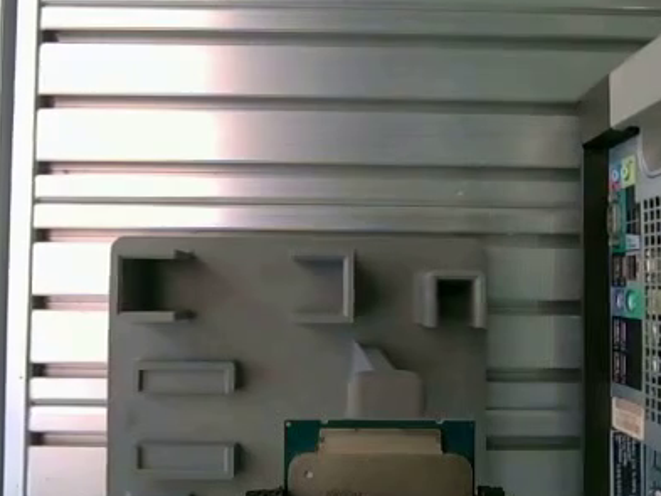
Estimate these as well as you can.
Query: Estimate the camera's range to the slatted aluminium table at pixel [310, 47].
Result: 0.401 m.
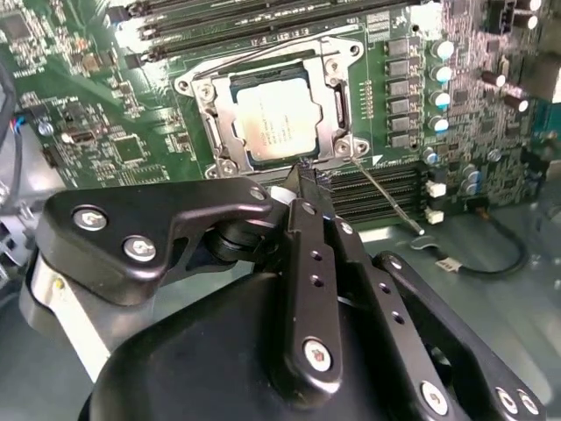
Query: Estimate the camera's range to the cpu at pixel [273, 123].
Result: 0.195 m.
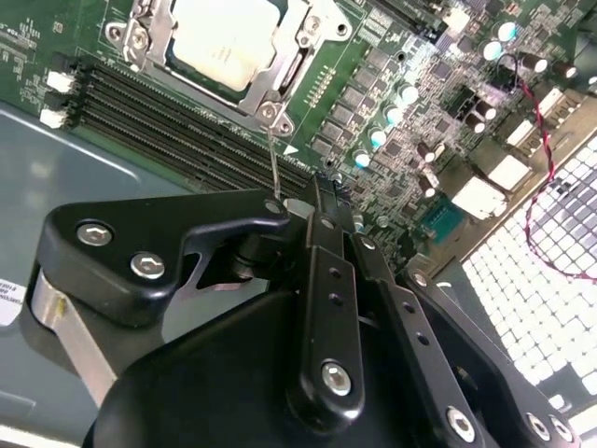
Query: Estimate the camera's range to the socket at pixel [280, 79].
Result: 0.183 m.
